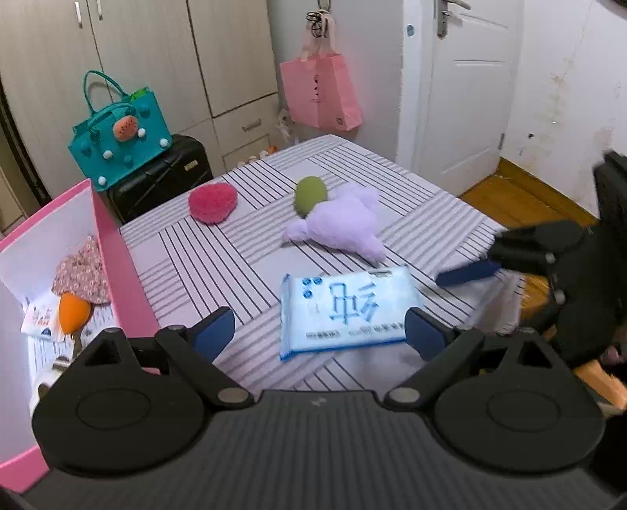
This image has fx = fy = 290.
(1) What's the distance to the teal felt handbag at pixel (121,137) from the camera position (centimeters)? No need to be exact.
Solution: 65
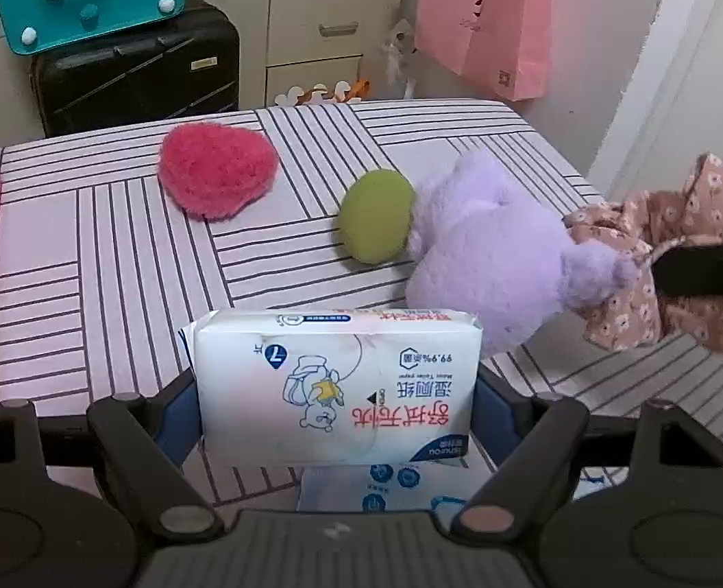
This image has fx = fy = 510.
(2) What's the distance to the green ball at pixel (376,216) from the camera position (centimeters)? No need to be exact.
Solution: 25
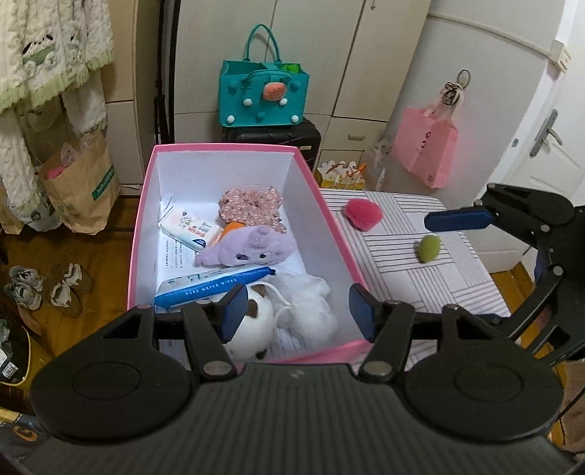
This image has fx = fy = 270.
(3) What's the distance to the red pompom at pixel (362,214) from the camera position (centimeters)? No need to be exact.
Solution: 44
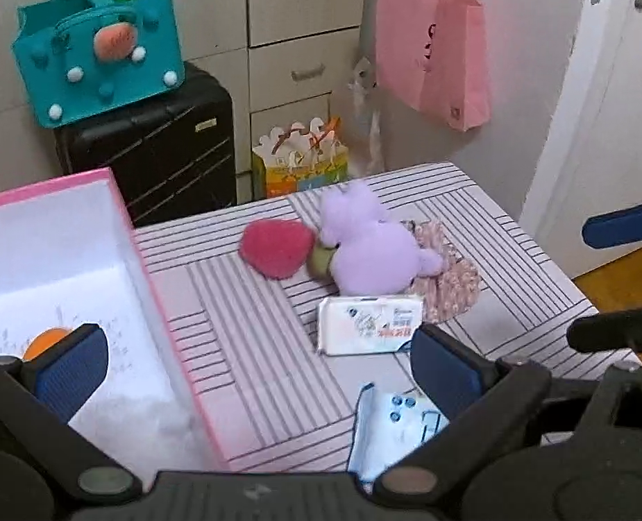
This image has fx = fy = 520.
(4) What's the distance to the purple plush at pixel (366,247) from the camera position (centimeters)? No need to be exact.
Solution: 42
